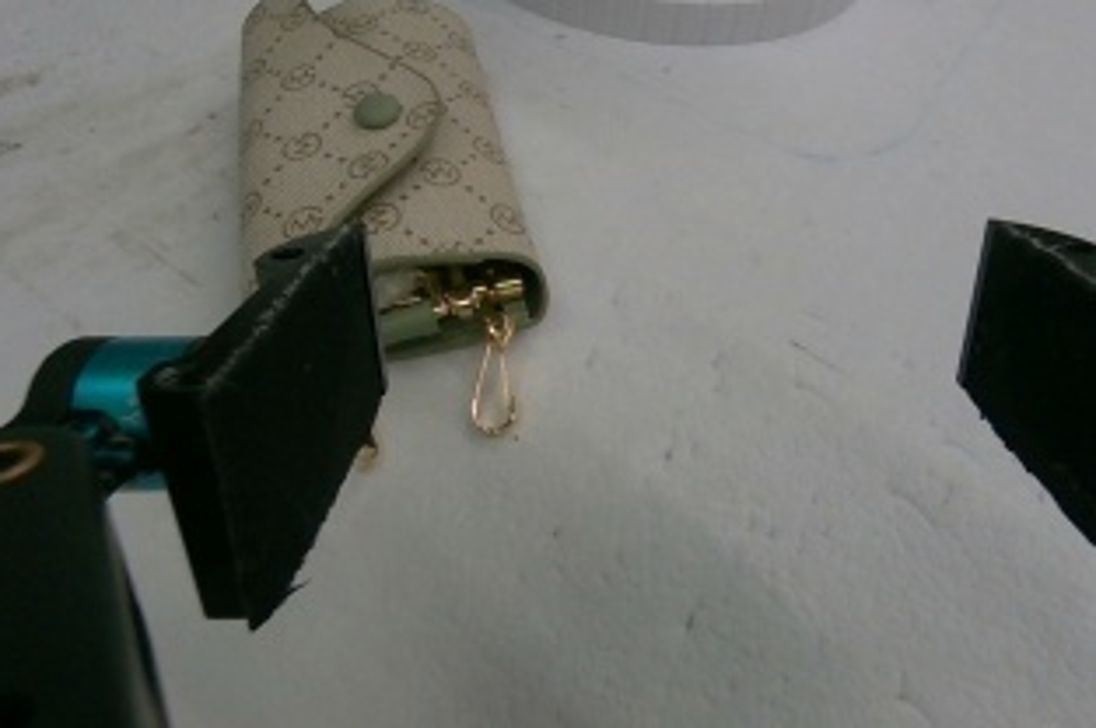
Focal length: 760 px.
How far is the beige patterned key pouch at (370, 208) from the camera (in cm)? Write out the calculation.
True size ≈ 5.7 cm
Edges: (243, 208), (519, 208)
Apparent size = 519 - 243 = 276 px
Distance from the camera = focal length · true size / apparent size = 760 · 5.7 / 276 = 15.7 cm
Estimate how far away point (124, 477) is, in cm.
7.3
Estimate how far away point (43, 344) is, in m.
0.158
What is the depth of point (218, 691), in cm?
12.1
